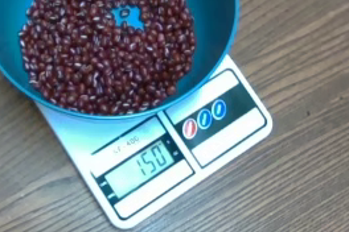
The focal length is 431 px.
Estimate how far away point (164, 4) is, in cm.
33.4
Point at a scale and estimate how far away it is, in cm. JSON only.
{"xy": [222, 125], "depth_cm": 34.0}
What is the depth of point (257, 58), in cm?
37.6
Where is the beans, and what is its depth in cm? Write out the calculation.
Location: (107, 37)
Edge pixels: (20, 37), (194, 37)
Size in the image = 194 - 20 = 174 px
Actual size ≈ 13.3 cm
Distance from the camera = focal length · actual size / size in the image = 431 · 13.3 / 174 = 32.9 cm
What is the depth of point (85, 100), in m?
0.31
